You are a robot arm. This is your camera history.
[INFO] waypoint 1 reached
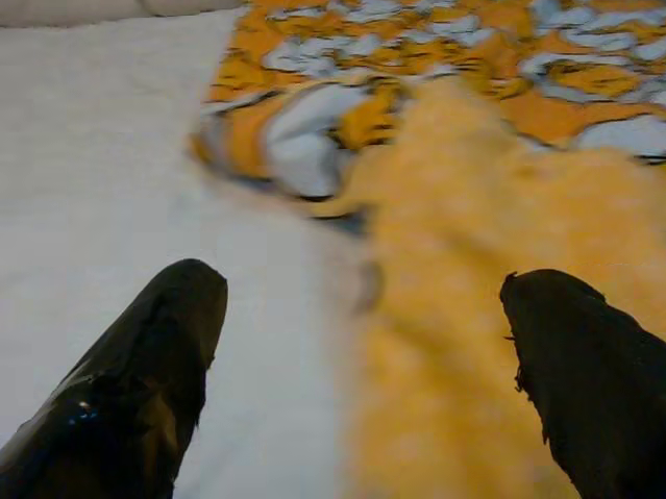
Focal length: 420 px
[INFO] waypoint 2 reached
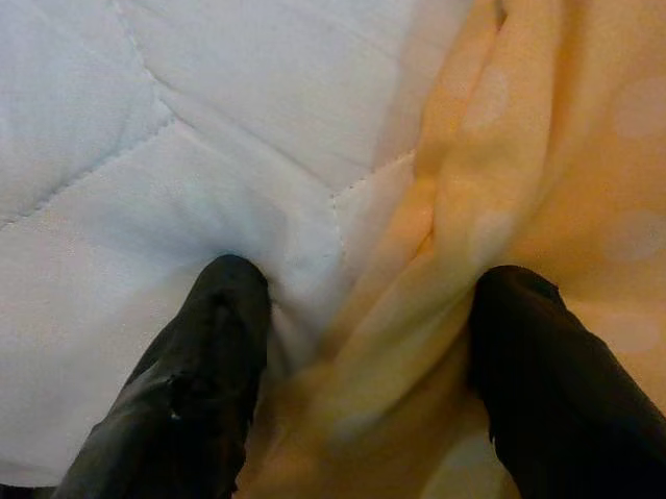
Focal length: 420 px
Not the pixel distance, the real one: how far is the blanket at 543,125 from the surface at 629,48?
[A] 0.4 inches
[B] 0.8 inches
[B] 0.8 inches
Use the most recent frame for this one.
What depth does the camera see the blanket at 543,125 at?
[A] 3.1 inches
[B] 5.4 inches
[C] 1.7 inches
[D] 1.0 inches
[A] 3.1 inches
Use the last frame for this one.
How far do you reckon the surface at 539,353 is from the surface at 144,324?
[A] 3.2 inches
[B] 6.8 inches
[A] 3.2 inches
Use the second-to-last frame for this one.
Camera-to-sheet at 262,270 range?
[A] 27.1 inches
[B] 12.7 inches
[B] 12.7 inches
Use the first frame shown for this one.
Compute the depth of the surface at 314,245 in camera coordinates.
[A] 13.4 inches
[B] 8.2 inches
[A] 13.4 inches
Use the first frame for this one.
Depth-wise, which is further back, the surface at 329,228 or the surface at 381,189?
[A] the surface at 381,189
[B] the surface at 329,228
[B] the surface at 329,228
